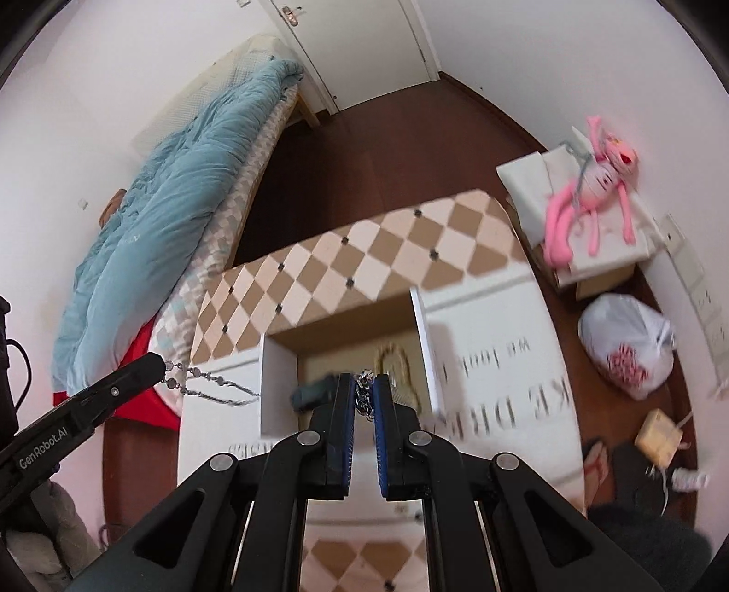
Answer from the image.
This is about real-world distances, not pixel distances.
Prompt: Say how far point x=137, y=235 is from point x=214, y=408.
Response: 46.2 cm.

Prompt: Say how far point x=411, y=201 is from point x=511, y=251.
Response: 85.9 cm.

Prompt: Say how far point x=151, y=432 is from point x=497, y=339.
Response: 158.9 cm.

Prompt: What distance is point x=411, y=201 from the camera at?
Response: 112.0 cm.

